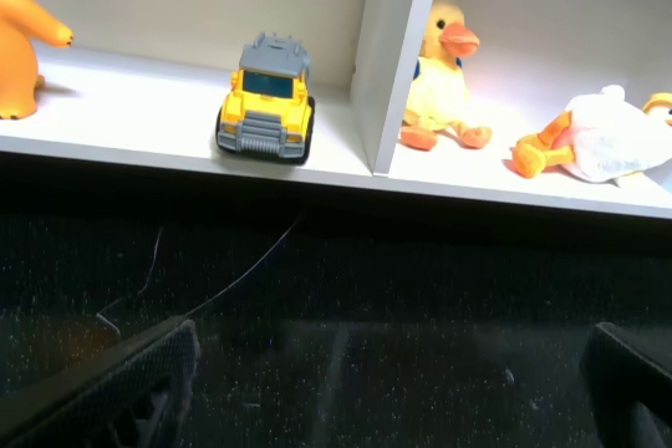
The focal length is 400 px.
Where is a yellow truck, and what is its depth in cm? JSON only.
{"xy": [265, 102], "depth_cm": 25.9}
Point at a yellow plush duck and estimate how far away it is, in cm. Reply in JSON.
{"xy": [439, 77], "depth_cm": 35.6}
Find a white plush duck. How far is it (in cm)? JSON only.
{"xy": [611, 135], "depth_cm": 34.0}
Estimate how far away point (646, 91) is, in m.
0.431
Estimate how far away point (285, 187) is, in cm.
41.5
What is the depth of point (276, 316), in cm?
28.9
